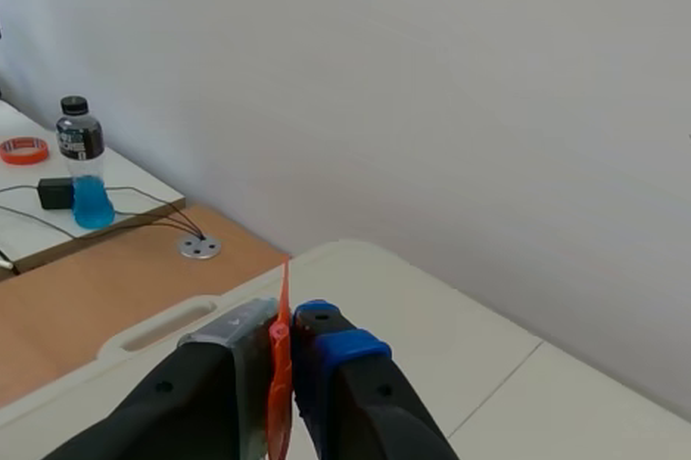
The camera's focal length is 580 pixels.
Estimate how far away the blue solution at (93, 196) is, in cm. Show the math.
Physical size ≈ 9.4 cm
Edges: (93, 176), (93, 229)
Apparent size = 229 − 176 = 53 px
Distance = focal length × physical size / apparent size = 580 × 9.4 / 53 = 102.9 cm
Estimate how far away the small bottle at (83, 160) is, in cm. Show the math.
Physical size ≈ 23.0 cm
Edges: (73, 95), (95, 229)
Apparent size = √((95 − 73)² + (229 − 95)²) = 136 px
Distance = focal length × physical size / apparent size = 580 × 23.0 / 136 = 98.1 cm
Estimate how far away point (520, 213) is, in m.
0.71
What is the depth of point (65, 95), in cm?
132.2
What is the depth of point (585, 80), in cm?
59.1
